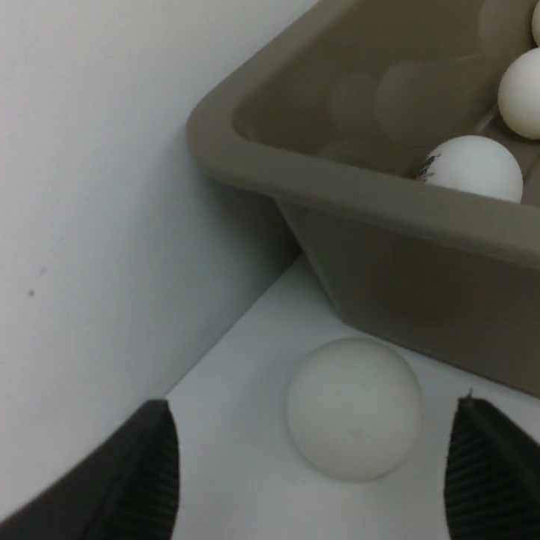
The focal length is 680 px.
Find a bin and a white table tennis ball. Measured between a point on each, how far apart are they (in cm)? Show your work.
Bin: at (385, 72), depth: about 26.0 cm
White table tennis ball: at (471, 166), depth: about 26.2 cm
Offset across the image: about 4.9 cm
Depth offset = 26.2 - 26.0 = 0.2 cm
Total distance = sqrt(offset across the image^2 + depth offset^2) = sqrt(4.9^2 + 0.2^2) = 4.9 cm
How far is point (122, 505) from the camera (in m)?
0.09
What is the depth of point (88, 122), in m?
0.19
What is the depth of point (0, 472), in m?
0.20
